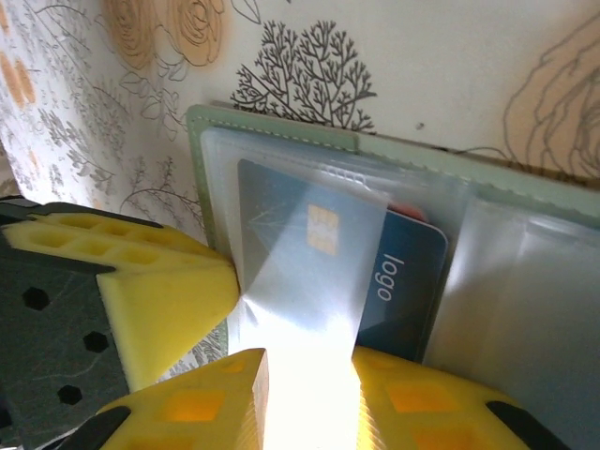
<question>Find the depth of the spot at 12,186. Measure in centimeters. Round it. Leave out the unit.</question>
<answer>46</answer>
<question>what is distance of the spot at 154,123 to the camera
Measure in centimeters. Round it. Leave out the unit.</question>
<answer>14</answer>
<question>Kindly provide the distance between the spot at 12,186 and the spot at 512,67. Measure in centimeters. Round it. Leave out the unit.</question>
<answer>56</answer>
